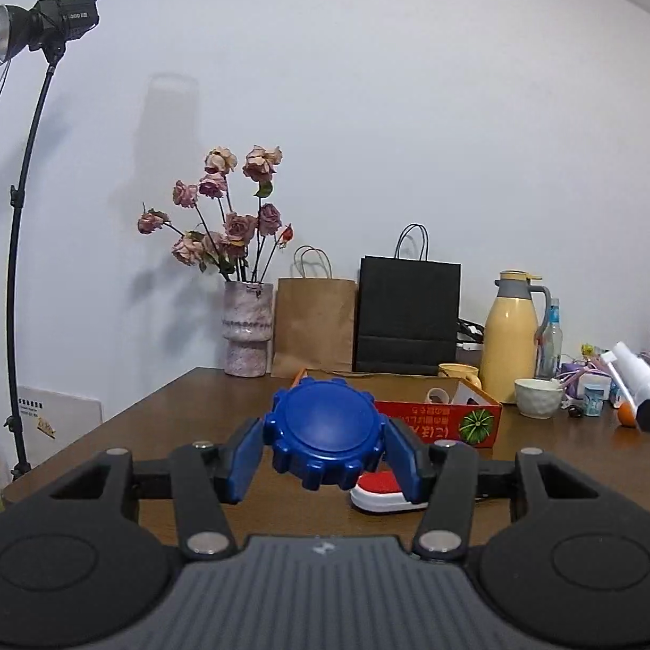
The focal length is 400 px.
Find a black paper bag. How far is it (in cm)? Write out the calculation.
Pixel: (408, 315)
Endpoints: (355, 314), (458, 317)
Span in pixels = sqrt((458 - 355)^2 + (317 - 314)^2) = 103 px
True span: about 26.3 cm
Depth = focal length * true span / span in pixels = 400 * 26.3 / 103 = 102.1 cm
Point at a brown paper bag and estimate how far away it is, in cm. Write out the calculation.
Pixel: (315, 326)
Endpoints: (275, 310), (354, 315)
Span in pixels = sqrt((354 - 275)^2 + (315 - 310)^2) = 79 px
True span: about 20.8 cm
Depth = focal length * true span / span in pixels = 400 * 20.8 / 79 = 105.3 cm
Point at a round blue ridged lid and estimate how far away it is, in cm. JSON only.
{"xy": [323, 432], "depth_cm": 14.8}
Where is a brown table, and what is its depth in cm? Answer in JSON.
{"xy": [158, 427], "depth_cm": 57.1}
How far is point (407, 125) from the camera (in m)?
1.03
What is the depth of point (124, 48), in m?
1.00
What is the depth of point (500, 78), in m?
1.01
